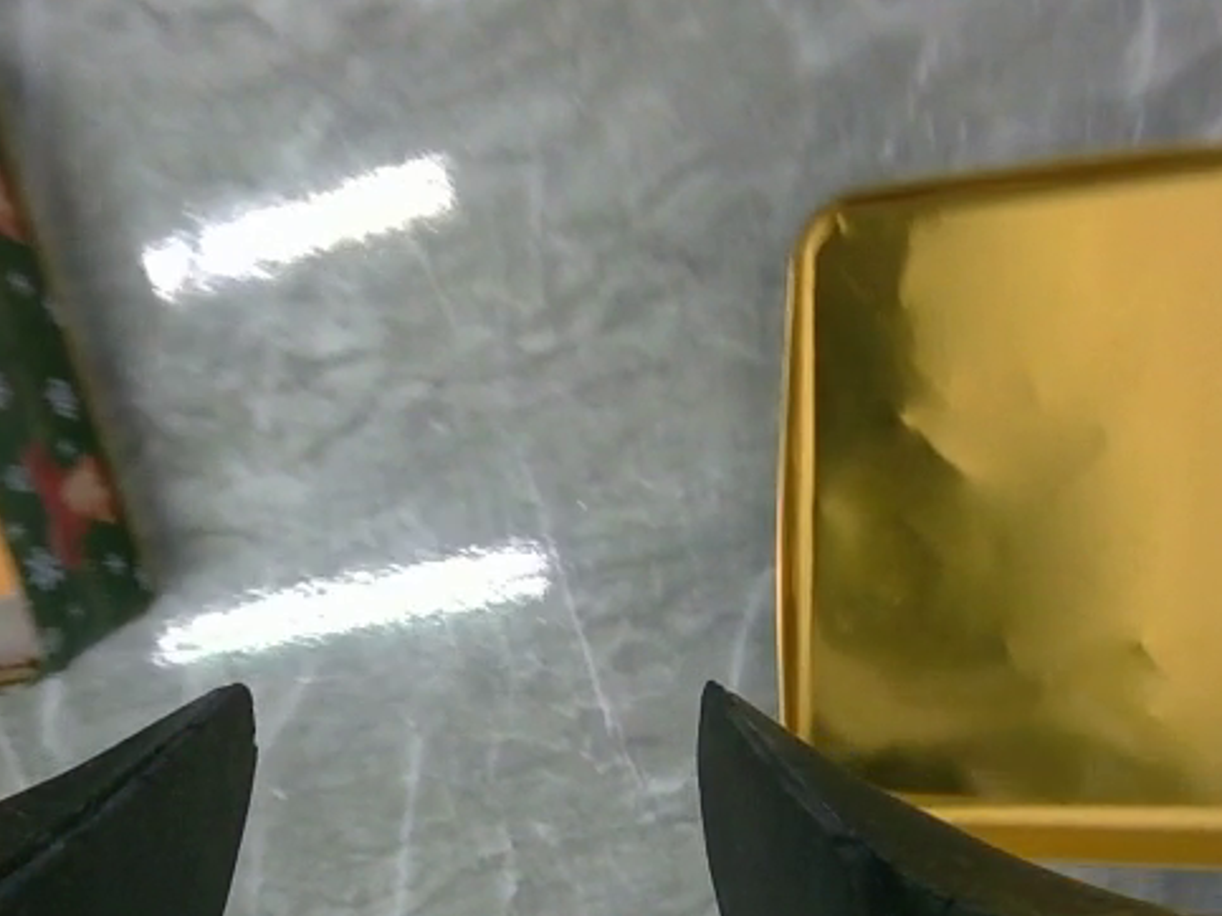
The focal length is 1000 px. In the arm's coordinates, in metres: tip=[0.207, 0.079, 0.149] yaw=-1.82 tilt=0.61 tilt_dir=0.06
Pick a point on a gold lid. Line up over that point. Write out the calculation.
Gold lid: pixel (1043, 469)
Spot straight below the gripper: (596, 516)
Error right in the image: about 0.112 m
Error up in the image: about 0.017 m
Image right, in the arm's axes = (cos(yaw), sin(yaw)) = (cos(-1.82), sin(-1.82)) = (-0.247, -0.969)
Image up, in the arm's axes = (-sin(yaw), cos(yaw)) = (0.969, -0.247)
Move = error right * image right + error up * image up = 0.112 * (-0.247, -0.969) + 0.017 * (0.969, -0.247) = (-0.011, -0.113) m
Target = tip + move = (0.207, 0.079) + (-0.011, -0.113) = (0.196, -0.034) m
Length of the move = sqrt((-0.011)^2 + (-0.113)^2) = 0.114 m
Lined up before the move (within 0.02 m)? 0.114 >= 0.02, so no
